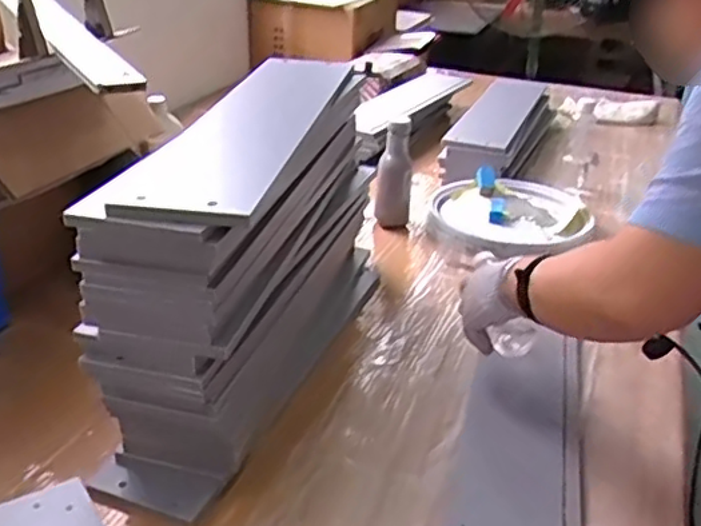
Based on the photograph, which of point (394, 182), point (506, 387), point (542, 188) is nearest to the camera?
point (506, 387)

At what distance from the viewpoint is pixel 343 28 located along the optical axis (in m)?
2.440

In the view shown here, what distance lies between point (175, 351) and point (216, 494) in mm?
173

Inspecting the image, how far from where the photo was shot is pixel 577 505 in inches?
30.89

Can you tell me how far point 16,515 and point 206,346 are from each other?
0.211 m

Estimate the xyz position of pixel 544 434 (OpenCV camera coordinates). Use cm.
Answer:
(22.3, 19.8, 87.9)

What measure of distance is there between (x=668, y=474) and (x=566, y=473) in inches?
5.35

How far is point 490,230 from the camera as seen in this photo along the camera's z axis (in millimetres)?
1468

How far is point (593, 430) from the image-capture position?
89.2cm

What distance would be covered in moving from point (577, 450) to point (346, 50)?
1.837 meters

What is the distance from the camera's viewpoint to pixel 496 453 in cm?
85.4

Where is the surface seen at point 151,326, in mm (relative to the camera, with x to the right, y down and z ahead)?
(-187, 60, 715)

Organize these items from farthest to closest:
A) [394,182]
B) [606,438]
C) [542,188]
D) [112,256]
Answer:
[542,188]
[394,182]
[606,438]
[112,256]

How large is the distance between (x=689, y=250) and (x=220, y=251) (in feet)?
1.351

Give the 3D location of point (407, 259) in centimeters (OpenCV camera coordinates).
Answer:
(10.7, -0.6, 142.5)

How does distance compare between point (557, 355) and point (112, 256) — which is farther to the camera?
point (557, 355)

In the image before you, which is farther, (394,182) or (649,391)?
(394,182)

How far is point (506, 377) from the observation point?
40.02 inches

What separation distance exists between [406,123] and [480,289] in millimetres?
547

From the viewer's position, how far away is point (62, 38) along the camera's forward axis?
1025 mm

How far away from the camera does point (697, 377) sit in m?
0.868

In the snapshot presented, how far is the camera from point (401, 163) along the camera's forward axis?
4.759ft

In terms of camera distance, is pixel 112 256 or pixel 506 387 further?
pixel 506 387
